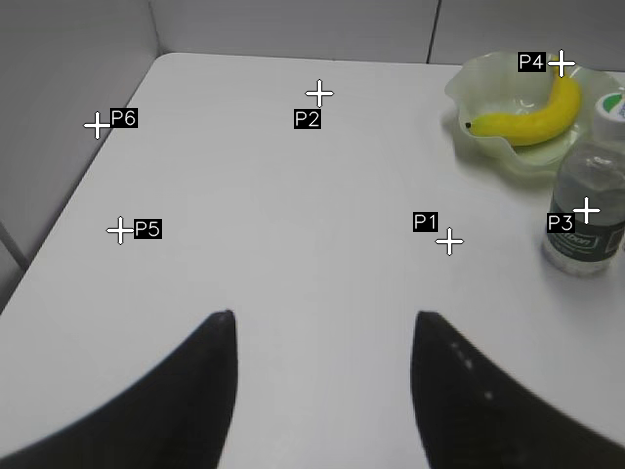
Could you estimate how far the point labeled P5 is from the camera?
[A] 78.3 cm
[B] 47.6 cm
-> B
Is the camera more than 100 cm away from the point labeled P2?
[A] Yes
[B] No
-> B
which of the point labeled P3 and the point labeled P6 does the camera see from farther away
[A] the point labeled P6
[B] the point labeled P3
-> A
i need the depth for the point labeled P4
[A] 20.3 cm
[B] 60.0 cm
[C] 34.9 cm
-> B
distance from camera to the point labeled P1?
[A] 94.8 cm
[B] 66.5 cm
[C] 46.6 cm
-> C
